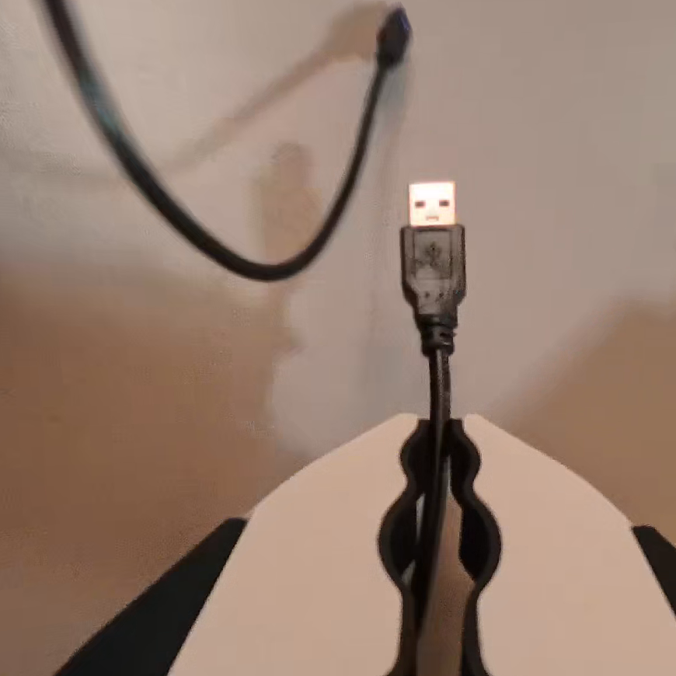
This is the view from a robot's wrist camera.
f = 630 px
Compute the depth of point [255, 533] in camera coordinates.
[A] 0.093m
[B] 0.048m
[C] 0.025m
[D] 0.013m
[A] 0.093m
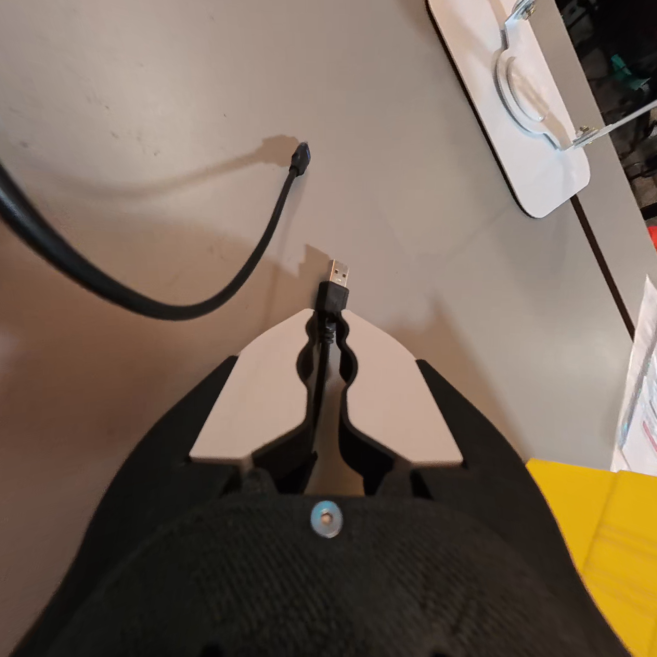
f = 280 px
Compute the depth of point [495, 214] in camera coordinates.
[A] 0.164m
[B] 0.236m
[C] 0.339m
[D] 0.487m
[B] 0.236m
